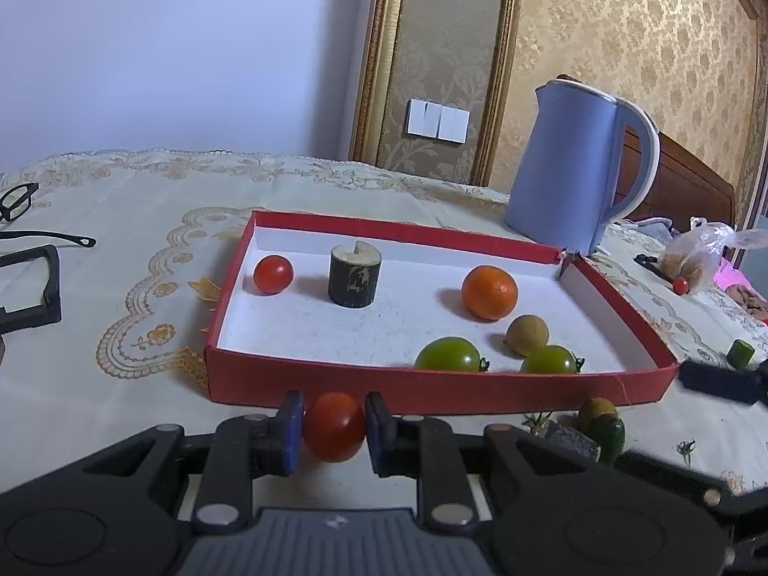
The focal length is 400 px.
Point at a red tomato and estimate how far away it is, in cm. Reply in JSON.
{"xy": [333, 431], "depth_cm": 13.1}
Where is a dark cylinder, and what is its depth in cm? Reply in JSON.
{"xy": [354, 276], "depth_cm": 26.2}
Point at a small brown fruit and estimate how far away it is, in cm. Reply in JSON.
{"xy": [526, 335], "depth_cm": 24.5}
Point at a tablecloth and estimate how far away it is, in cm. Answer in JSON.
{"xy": [133, 221], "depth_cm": 36.5}
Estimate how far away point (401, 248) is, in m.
0.349
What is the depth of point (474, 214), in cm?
53.7
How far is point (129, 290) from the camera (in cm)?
25.8
